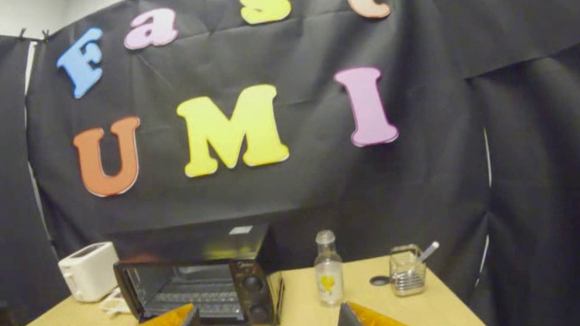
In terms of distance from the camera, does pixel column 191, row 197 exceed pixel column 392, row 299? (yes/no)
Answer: Yes
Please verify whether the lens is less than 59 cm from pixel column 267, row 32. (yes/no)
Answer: No
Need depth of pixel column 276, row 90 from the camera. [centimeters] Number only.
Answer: 91.3
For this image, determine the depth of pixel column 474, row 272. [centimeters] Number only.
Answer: 84.4
